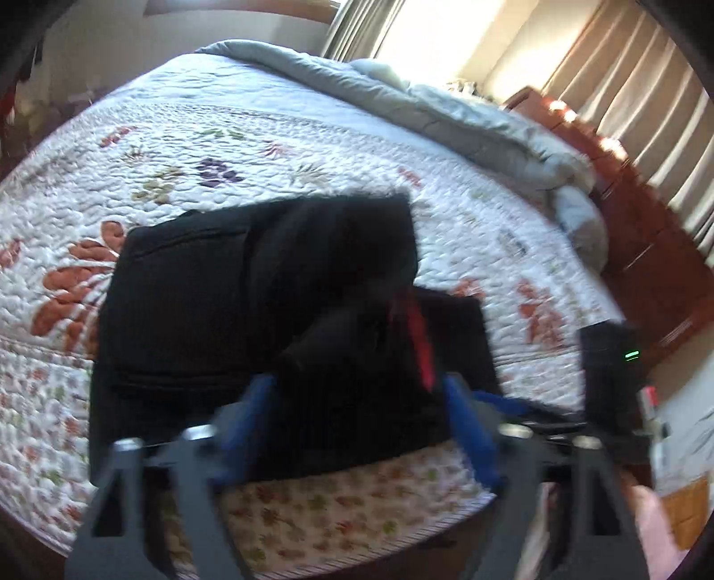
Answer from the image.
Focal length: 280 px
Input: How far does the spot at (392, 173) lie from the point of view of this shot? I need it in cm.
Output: 47.2 centimetres
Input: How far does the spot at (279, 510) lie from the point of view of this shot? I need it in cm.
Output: 12.6 centimetres
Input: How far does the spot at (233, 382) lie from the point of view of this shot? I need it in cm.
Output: 15.3 centimetres
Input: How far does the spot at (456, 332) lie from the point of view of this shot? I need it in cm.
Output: 26.8 centimetres
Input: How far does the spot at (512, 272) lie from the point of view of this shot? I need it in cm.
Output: 40.9 centimetres
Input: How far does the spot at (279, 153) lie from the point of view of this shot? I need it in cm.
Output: 37.4 centimetres
